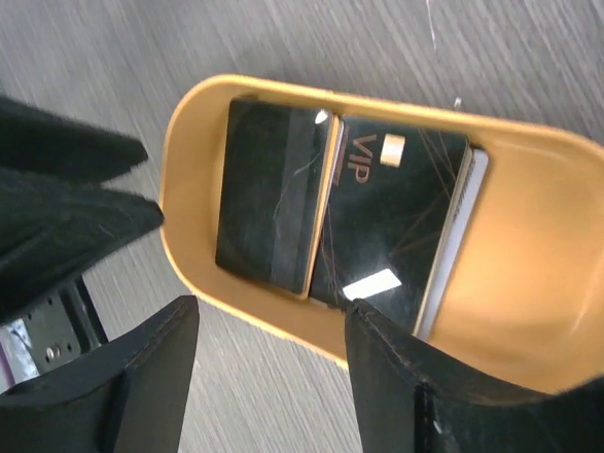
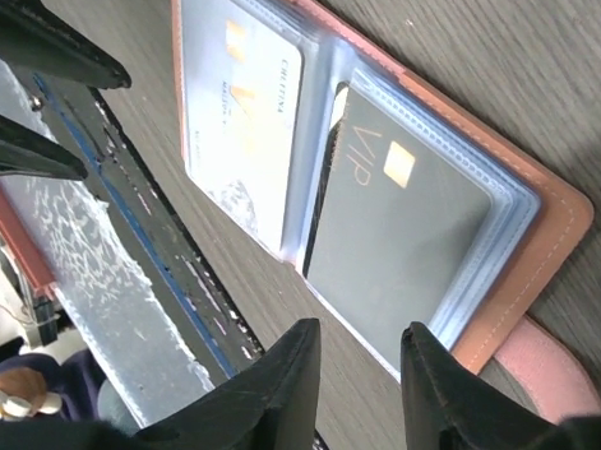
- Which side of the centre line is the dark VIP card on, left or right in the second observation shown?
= right
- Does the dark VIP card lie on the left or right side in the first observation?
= right
